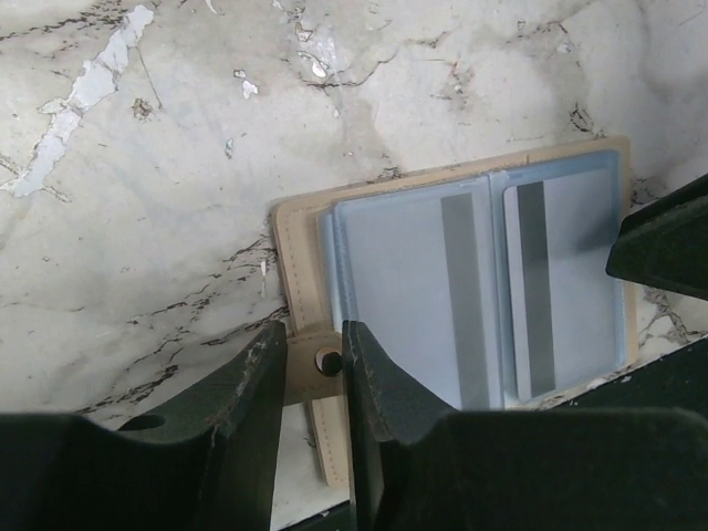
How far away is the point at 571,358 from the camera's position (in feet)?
0.662

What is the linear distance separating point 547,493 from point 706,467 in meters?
0.011

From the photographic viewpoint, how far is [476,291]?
0.176 metres

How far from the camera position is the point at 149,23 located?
0.416 feet

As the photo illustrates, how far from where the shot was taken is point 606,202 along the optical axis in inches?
7.82

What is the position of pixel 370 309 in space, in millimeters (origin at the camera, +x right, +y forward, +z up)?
(5, 161, -15)

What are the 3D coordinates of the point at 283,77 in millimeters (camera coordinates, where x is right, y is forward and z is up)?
(-21, 144, 57)

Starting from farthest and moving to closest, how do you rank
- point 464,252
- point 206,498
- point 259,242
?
point 464,252 → point 259,242 → point 206,498

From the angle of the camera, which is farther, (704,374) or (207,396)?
(704,374)

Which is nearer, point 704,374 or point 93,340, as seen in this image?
point 93,340

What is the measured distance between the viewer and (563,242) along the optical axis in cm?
19.1

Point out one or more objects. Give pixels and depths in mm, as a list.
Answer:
- card holder [453, 299]: 173 mm

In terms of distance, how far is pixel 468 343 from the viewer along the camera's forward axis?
17.9 centimetres

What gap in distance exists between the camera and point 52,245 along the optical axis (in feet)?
0.411

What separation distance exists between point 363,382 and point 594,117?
0.165m

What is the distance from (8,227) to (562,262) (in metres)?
0.187

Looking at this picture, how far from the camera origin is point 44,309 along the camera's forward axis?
0.416 feet

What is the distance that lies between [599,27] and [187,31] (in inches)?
6.27
